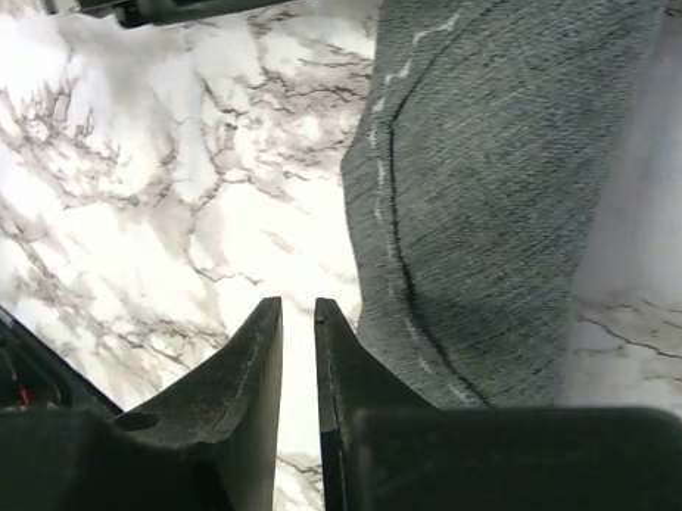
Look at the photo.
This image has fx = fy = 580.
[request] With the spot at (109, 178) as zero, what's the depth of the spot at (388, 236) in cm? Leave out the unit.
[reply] -18.4
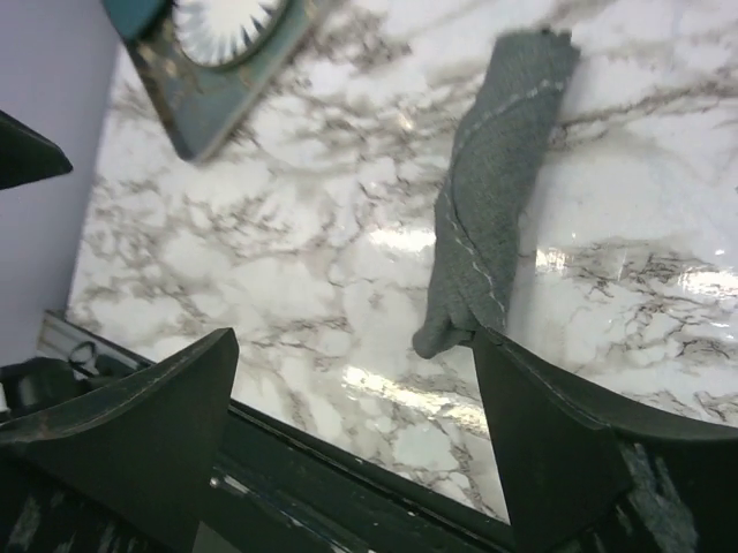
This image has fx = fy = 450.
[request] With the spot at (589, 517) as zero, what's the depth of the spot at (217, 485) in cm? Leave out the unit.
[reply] 42.1
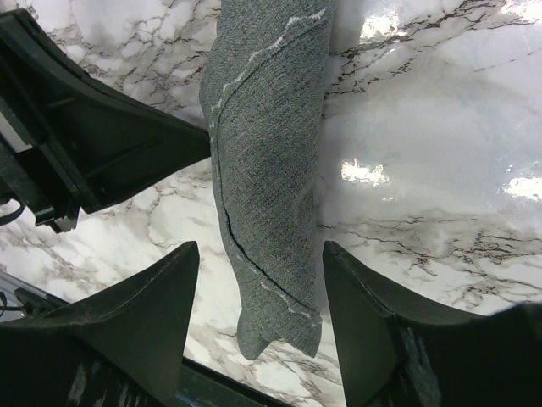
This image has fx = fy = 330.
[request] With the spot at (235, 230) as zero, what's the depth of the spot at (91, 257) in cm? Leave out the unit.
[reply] 20.9
